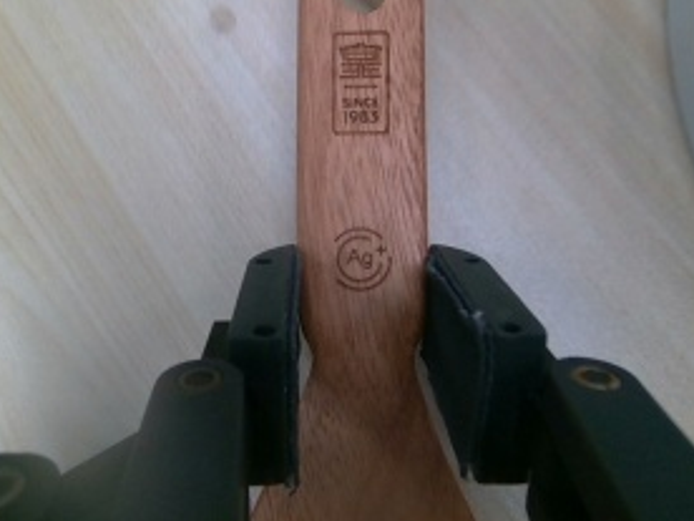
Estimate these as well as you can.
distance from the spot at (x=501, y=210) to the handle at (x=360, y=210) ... 4 cm
